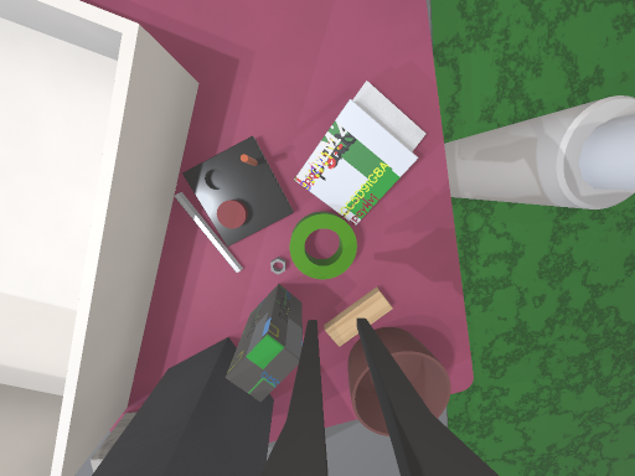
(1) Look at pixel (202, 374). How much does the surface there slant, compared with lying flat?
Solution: 90°
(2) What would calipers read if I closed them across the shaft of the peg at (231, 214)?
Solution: 1in
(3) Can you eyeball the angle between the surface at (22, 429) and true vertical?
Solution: 0°
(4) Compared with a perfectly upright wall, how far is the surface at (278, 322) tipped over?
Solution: 0°
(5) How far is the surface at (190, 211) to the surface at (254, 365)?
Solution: 5in
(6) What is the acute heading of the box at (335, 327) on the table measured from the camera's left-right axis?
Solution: 37°
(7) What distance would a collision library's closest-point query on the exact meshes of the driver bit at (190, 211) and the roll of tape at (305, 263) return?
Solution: 2in
